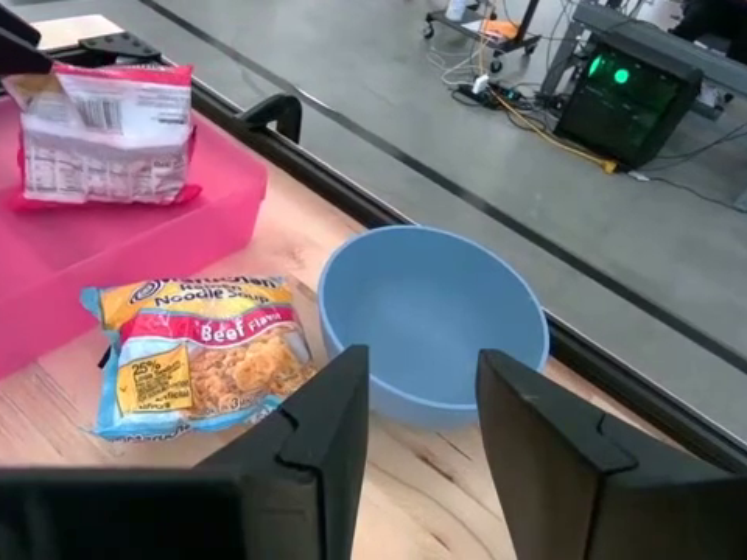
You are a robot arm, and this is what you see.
**Which gripper side, left or right, should face the beef noodle pack for a sideways push, as the camera sees it?**
Left.

**With y measured downward from the top of the image, whose center has the lower y number, the beef noodle pack or the packet seen at (101, 133)?**
The packet.

